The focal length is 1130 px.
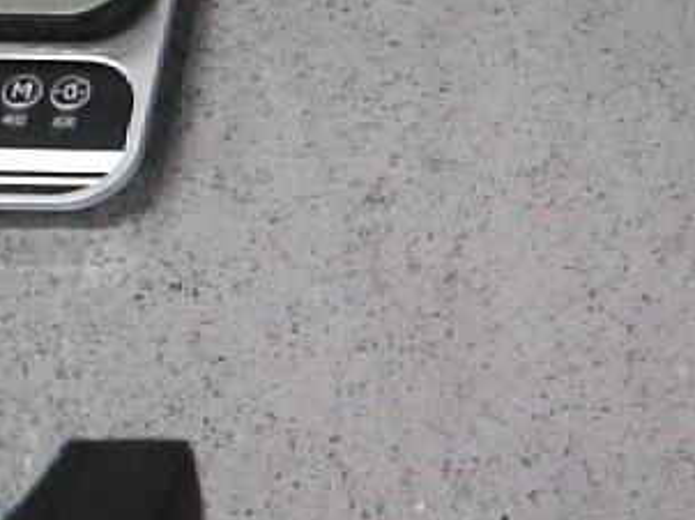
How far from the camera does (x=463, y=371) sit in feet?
1.045

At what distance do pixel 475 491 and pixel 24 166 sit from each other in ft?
0.524

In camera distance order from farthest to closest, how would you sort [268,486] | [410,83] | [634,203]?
[410,83] → [634,203] → [268,486]

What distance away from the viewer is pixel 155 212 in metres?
0.354

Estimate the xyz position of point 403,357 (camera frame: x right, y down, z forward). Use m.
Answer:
(0.016, 0.028, 0.323)

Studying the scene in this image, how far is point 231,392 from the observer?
32.3cm

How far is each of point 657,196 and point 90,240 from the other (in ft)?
0.563

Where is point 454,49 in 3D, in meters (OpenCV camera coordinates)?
(0.035, -0.070, 0.373)

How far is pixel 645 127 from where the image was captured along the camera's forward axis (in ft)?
1.152

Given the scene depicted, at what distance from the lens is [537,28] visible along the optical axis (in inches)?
14.73

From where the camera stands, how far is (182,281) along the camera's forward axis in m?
0.341

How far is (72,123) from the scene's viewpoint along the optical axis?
34.6cm

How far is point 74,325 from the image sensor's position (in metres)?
0.338

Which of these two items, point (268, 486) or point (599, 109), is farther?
point (599, 109)

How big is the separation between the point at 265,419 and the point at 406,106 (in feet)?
0.366

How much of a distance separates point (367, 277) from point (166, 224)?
6.4 cm

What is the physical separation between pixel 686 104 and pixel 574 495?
13.4 cm

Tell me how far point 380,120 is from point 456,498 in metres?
0.125

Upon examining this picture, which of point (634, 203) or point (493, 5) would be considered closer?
point (634, 203)

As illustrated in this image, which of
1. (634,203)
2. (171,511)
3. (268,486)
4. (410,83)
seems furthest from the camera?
(410,83)

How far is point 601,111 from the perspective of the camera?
0.356m

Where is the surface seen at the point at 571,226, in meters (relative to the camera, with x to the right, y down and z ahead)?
(0.068, -0.010, 0.337)

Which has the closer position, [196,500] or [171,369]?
[196,500]
